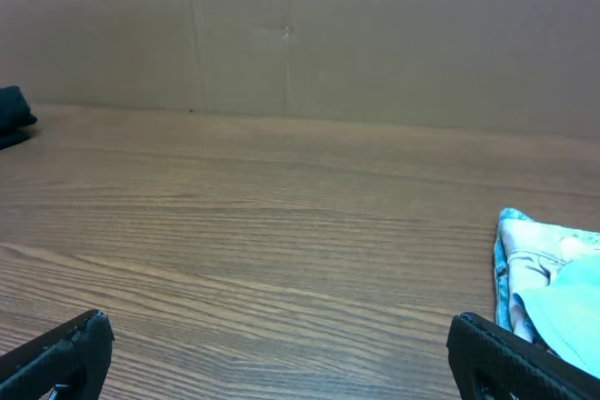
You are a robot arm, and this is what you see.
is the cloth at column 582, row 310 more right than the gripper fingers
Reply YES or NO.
YES
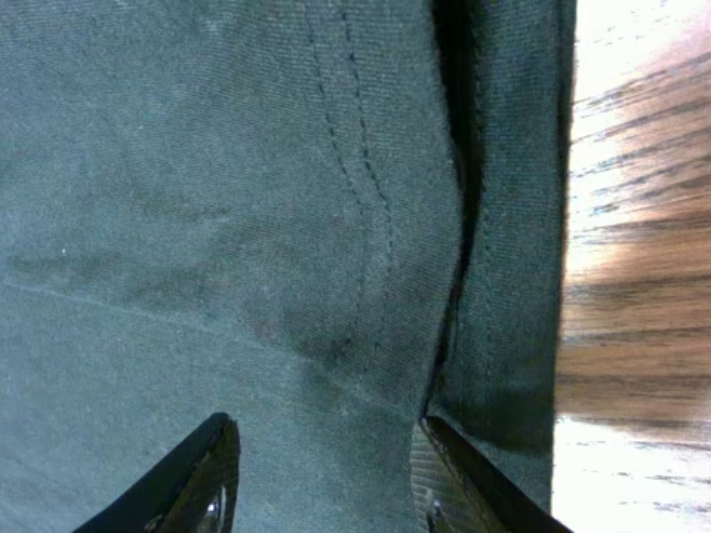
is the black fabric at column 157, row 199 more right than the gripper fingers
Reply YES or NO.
NO
